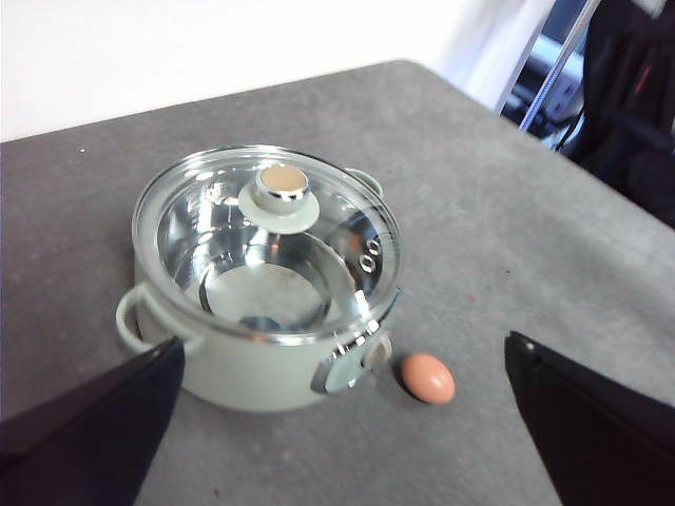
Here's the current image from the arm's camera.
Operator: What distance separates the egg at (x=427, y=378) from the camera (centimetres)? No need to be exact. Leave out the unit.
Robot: 49
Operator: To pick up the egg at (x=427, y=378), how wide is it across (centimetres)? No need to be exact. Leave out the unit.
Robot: 6
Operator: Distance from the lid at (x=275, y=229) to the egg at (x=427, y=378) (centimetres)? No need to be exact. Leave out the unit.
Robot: 22
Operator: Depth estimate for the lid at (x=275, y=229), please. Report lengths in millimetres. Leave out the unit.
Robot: 397
